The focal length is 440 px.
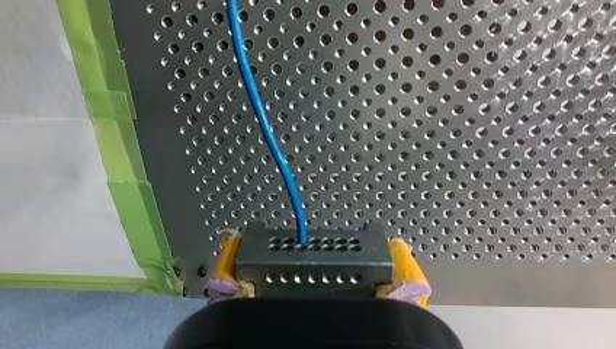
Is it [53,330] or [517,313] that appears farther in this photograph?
[53,330]

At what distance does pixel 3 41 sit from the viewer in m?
0.366

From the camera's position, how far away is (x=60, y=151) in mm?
415

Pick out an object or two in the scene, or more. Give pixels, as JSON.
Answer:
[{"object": "blue cable", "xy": [268, 124]}, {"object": "dark grey connector", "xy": [313, 256]}]

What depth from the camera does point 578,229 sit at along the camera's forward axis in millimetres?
390

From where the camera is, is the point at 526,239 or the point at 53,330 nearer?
the point at 526,239

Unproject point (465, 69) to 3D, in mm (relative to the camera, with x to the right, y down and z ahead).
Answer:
(116, -88, 327)

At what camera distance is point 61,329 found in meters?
0.612

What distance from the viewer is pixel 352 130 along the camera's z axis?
0.364 meters

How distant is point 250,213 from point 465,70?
22.8 centimetres

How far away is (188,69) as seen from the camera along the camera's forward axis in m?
0.352

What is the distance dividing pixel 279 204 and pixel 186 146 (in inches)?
3.92

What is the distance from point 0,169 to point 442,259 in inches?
17.68

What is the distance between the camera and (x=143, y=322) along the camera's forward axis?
62.0cm

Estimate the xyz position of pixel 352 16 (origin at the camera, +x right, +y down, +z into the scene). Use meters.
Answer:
(0.031, -0.123, 0.317)

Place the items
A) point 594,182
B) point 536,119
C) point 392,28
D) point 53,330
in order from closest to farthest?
point 392,28 < point 536,119 < point 594,182 < point 53,330

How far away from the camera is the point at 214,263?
1.527ft

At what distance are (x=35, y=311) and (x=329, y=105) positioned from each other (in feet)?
1.714
